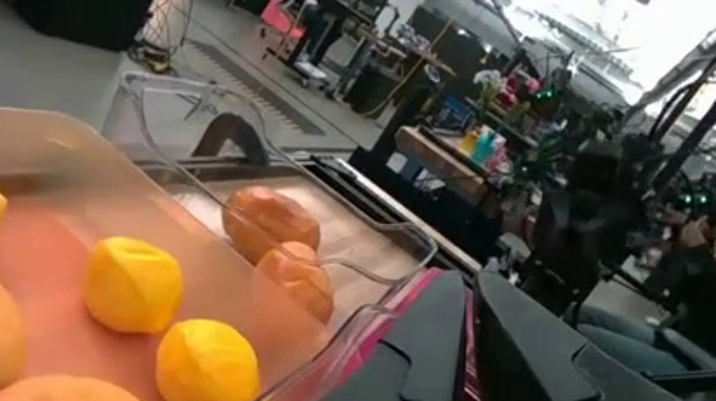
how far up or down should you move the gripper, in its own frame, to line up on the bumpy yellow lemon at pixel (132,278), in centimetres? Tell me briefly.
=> Go 9.6 centimetres down.
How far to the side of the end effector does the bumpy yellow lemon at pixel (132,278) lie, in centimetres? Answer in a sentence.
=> The horizontal offset in the image from the tool tip to the bumpy yellow lemon at pixel (132,278) is 17.7 centimetres to the left.
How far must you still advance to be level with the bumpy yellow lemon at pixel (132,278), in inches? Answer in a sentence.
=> To be level with the bumpy yellow lemon at pixel (132,278), the gripper must still advance 7.5 inches.
